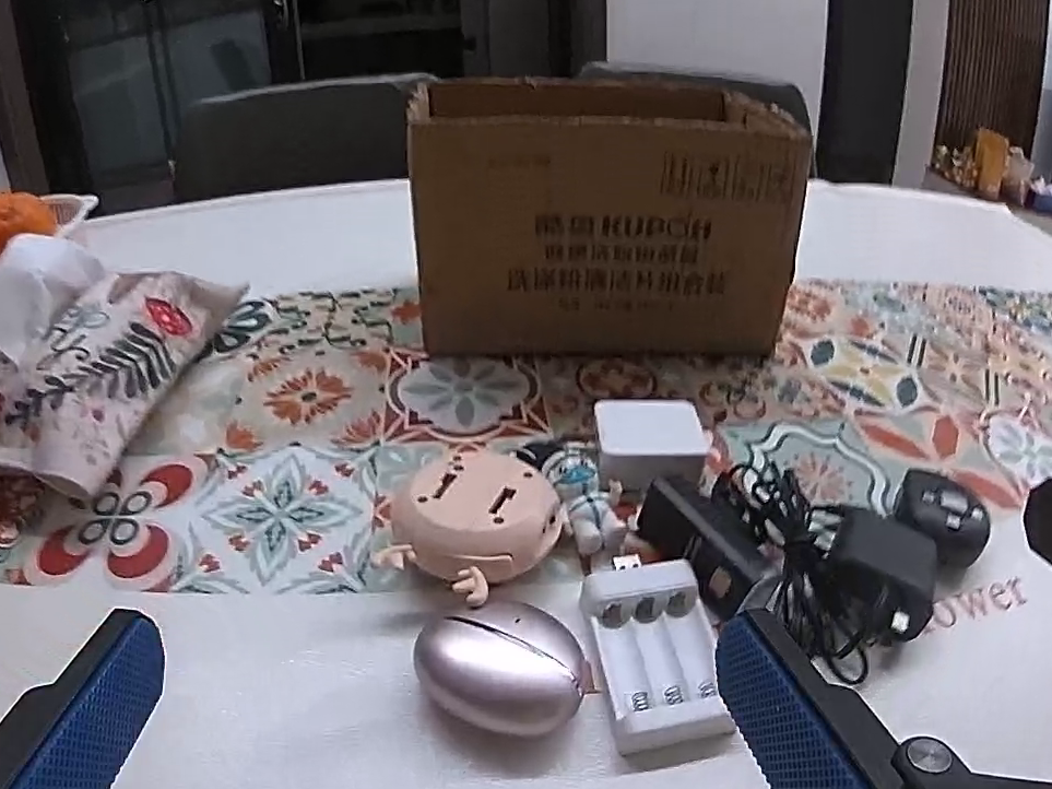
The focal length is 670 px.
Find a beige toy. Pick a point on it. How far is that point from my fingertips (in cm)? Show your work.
Where the fingertips would meet: at (438, 599), depth ~ 13.1 cm
Beige toy: at (474, 517), depth ~ 25.9 cm
Forward = object depth - fingertip depth = 25.9 - 13.1 = 12.8 cm
Right of the fingertips ~ 1.4 cm
Down from the fingertips ~ 0.1 cm
Straight-line distance = sqrt(forward**2 + right**2 + down**2) = sqrt(12.8**2 + 1.4**2 + 0.1**2) = 12.9 cm
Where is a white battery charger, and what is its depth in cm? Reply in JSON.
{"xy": [650, 625], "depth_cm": 24.6}
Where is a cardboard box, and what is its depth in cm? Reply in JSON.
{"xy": [583, 215], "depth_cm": 34.5}
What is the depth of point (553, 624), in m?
0.230
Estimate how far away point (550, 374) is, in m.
0.396
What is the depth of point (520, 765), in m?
0.211
